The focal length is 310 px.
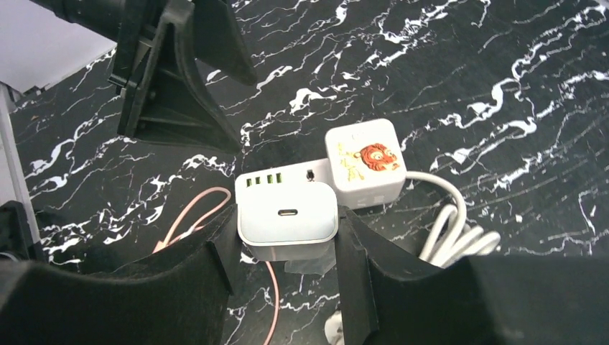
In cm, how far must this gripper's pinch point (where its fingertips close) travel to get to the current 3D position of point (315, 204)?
2.1

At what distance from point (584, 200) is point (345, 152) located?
240mm

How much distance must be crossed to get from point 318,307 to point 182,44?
0.25m

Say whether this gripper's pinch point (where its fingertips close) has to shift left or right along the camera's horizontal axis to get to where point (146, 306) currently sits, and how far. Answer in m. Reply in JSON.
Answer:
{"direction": "left", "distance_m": 0.020}

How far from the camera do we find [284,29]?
0.42 meters

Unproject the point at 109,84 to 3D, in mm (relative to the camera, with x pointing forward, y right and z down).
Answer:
(438, -277, -129)

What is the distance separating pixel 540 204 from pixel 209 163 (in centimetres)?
34.9

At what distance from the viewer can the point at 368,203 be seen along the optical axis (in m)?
0.27

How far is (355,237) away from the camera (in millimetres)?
99

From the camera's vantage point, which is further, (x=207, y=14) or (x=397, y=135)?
(x=397, y=135)

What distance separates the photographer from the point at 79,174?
392mm

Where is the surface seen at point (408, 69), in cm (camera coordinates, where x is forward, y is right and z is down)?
(36.9, 12.4, -12.7)

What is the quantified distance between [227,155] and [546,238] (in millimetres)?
335

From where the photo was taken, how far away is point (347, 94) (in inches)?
14.56

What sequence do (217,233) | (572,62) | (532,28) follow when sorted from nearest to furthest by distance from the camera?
1. (217,233)
2. (572,62)
3. (532,28)

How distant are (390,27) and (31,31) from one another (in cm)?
50.9

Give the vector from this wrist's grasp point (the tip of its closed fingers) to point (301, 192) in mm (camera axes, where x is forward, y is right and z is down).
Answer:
(-14, 6, -10)

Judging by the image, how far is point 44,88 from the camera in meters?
0.48

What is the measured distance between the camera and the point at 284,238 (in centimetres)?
12.7

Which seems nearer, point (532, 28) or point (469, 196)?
point (469, 196)

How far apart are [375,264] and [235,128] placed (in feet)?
1.08

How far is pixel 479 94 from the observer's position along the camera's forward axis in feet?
1.13

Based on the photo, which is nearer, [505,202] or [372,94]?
[505,202]

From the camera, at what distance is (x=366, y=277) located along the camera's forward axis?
73mm

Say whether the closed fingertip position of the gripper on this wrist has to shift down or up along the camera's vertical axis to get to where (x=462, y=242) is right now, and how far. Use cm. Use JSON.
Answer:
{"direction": "down", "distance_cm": 3.8}

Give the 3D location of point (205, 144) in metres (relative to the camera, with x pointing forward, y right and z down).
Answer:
(0.234, -0.075, -0.024)

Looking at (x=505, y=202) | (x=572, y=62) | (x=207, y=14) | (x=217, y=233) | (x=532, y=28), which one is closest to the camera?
(x=217, y=233)
